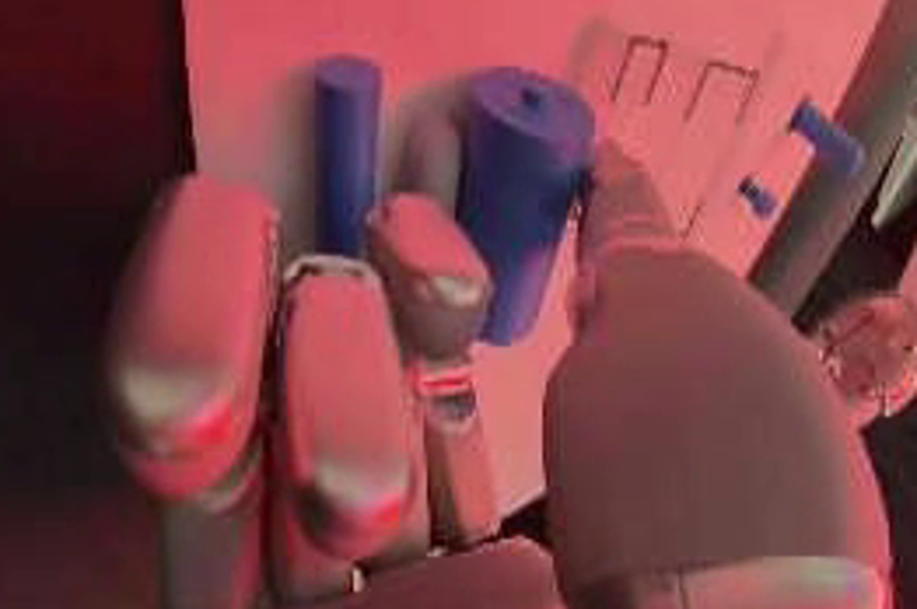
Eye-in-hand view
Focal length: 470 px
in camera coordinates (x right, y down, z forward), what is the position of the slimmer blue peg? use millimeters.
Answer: -33, -21, 94
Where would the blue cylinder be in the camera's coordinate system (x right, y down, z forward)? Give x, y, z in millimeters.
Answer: 3, -16, 111
